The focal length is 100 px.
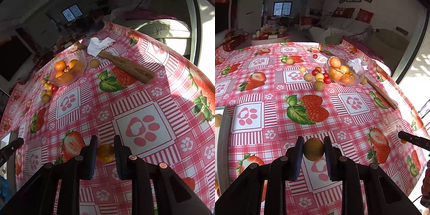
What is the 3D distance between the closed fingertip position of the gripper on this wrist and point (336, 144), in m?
0.064

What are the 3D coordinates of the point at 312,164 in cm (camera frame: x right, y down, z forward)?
(-1.4, 8.9, 14.1)

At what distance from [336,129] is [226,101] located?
0.877 feet

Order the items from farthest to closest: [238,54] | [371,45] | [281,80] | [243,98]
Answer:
1. [371,45]
2. [238,54]
3. [281,80]
4. [243,98]

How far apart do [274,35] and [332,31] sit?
895mm

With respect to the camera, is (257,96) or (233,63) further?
(233,63)

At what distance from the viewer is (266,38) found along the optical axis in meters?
1.136

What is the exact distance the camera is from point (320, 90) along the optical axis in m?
0.247

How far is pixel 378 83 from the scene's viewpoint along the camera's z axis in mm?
378

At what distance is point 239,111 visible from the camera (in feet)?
0.533

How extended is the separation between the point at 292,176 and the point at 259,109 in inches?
6.58

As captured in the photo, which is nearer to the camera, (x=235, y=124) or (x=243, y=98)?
(x=235, y=124)

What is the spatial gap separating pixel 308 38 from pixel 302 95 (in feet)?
8.449

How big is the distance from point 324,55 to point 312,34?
6.418 ft

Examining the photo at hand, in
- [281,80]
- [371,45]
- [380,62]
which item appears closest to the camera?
[281,80]

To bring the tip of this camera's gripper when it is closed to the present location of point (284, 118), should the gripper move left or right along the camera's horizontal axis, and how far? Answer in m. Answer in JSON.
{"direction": "left", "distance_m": 0.061}

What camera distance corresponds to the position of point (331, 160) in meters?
0.079

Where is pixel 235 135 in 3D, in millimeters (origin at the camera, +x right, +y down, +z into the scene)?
(-156, 48, 130)

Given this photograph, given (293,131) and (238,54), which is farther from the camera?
(238,54)

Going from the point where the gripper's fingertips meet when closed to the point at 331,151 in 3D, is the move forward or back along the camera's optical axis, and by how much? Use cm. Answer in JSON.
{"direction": "back", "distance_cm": 3.7}

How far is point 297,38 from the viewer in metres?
2.259

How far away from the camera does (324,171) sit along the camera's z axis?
0.453 feet

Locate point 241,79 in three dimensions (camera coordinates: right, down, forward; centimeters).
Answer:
(-23.5, -8.9, 22.5)

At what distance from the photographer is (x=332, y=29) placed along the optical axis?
1.236 metres

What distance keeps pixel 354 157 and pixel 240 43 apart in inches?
149.84

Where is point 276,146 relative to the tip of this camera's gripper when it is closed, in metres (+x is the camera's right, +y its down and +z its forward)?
(-0.063, 0.021, 0.017)

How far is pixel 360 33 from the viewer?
1.262 m
